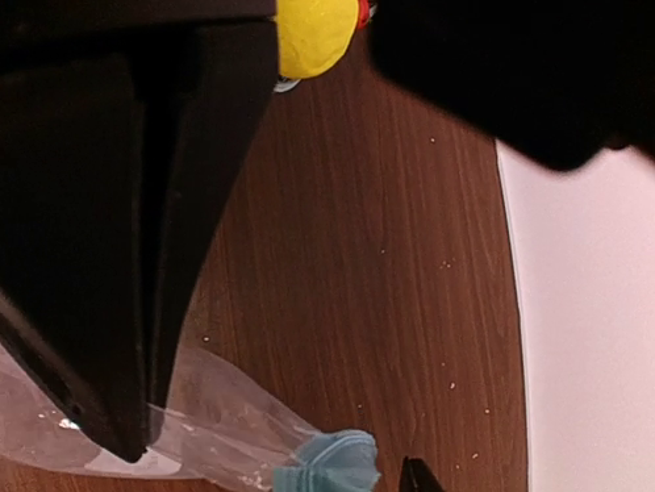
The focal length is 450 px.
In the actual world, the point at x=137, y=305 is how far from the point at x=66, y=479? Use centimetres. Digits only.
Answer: 29.0
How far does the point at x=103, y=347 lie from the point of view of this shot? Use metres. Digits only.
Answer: 0.049
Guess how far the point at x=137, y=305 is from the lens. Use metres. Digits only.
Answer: 0.053
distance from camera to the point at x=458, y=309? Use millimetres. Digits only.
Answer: 491
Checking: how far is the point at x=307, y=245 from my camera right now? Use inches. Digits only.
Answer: 14.9
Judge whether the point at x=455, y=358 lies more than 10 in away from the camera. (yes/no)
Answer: Yes
